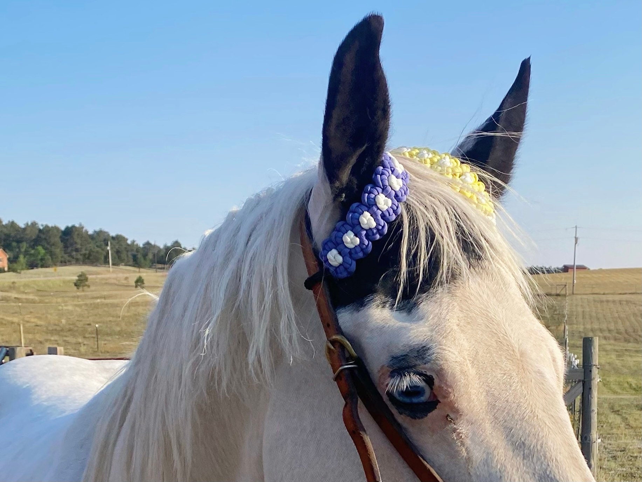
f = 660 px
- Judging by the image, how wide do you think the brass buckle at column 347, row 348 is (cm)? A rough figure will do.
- 3 cm.
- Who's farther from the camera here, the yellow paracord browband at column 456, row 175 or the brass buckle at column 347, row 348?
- The yellow paracord browband.
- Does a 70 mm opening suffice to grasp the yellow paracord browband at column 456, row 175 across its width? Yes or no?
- Yes.
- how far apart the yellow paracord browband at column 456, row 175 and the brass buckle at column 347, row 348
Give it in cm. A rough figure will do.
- 25 cm.
